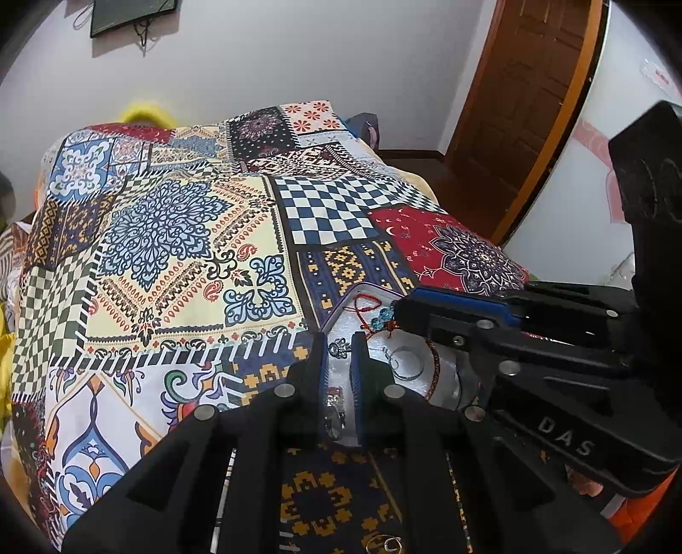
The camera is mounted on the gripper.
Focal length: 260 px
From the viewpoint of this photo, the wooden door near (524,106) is one hundred ten centimetres away.
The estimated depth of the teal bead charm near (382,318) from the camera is sixteen centimetres.
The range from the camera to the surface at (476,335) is nine centimetres.
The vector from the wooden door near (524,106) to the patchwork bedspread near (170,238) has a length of one hundred eighty-nine centimetres.
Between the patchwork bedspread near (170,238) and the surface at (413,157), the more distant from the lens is the surface at (413,157).
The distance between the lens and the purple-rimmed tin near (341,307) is seventeen centimetres.
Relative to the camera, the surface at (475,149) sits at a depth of one hundred fifty-eight centimetres.
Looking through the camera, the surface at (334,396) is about twelve centimetres away.
